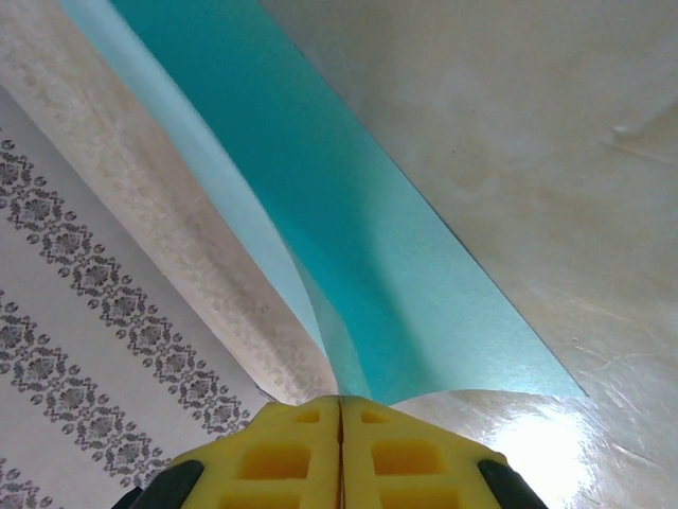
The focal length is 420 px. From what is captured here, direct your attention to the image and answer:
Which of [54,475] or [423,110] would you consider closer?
[423,110]

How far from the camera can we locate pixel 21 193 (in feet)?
1.882

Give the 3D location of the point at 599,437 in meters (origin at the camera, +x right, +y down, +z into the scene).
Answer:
(0.068, 0.046, 0.107)

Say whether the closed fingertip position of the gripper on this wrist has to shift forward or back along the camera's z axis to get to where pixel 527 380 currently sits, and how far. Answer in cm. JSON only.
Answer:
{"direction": "forward", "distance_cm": 1.9}

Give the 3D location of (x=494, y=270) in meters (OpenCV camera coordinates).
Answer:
(0.035, 0.003, 0.095)

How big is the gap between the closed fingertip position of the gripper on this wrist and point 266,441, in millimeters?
27

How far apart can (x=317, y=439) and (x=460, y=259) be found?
53 mm

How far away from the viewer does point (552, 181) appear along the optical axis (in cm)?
7.0

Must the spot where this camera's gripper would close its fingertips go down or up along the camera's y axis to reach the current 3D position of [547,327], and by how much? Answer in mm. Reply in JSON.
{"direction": "up", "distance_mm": 20}

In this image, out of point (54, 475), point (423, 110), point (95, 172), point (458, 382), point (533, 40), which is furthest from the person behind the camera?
point (54, 475)

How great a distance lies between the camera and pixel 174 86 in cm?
13.0

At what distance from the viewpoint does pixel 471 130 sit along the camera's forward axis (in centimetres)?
7.5

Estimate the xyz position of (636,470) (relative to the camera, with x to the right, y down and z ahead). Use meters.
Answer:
(0.076, 0.054, 0.105)

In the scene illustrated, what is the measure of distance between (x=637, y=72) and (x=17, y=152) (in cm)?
72.2

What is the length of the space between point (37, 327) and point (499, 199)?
2.227ft

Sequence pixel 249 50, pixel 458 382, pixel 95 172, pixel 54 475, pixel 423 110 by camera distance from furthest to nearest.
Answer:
pixel 54 475 → pixel 95 172 → pixel 458 382 → pixel 249 50 → pixel 423 110

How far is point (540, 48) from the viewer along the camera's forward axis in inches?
2.27

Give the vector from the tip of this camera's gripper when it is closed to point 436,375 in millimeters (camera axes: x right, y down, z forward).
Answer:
(34, 6, 53)

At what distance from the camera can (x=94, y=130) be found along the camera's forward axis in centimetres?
30.6

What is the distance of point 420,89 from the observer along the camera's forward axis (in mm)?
77

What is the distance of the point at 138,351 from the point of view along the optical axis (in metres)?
0.633

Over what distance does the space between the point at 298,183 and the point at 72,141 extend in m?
0.403

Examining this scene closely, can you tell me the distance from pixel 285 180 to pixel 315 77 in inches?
1.50

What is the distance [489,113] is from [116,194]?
44.7 centimetres

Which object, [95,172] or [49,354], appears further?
[49,354]

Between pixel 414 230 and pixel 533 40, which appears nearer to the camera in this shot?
pixel 533 40

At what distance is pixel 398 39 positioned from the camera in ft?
0.239
